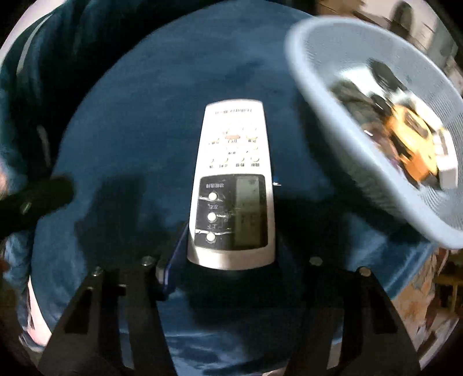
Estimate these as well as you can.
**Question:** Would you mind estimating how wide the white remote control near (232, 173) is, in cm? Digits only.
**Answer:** 5.2

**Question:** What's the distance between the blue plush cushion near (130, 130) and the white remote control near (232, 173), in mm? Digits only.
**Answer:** 169

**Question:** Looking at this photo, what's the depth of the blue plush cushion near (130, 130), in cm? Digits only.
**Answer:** 20.0

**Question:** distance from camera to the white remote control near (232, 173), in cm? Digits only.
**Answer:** 11.3

